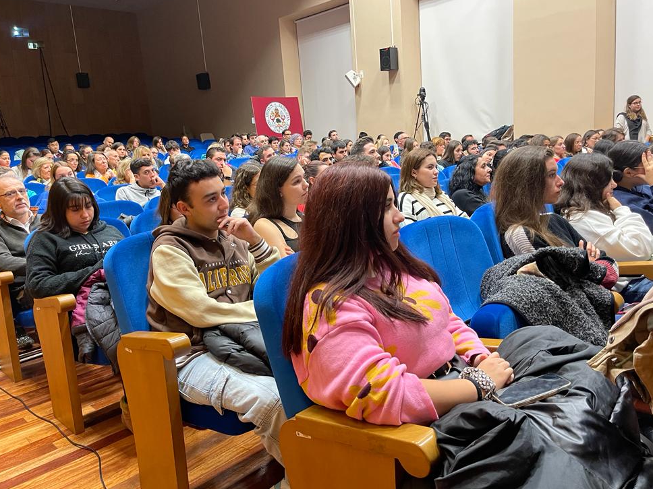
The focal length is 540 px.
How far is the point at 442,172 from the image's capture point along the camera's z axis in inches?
176

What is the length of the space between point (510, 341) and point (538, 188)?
38.2 inches

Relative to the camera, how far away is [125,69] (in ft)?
47.7

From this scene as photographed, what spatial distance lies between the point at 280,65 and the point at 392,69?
2889mm

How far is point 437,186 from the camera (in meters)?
3.13

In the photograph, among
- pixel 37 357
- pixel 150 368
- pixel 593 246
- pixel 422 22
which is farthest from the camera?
pixel 422 22

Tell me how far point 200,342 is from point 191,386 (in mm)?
150

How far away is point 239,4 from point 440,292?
1178 cm

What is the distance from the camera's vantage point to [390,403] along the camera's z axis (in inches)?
39.6

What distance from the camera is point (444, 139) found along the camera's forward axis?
819 cm

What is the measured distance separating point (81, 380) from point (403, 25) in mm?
8198

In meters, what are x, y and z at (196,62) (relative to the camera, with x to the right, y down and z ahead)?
(-3.18, -4.45, 13.26)

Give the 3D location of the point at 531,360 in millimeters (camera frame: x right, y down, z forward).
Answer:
(483, 273, 1283)

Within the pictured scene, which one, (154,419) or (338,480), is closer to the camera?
(338,480)

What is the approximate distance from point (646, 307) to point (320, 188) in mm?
641

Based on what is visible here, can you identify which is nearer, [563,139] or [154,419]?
[154,419]

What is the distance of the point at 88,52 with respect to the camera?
1383 cm

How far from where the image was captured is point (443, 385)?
3.59ft

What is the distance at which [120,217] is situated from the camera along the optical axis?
3.39 metres

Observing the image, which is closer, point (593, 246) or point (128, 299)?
point (128, 299)

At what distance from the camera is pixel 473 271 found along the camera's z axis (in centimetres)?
209

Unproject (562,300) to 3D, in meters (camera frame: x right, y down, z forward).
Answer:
(0.72, 0.17, 1.66)

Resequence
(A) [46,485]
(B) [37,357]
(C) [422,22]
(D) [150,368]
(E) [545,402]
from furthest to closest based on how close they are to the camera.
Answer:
(C) [422,22], (B) [37,357], (A) [46,485], (D) [150,368], (E) [545,402]
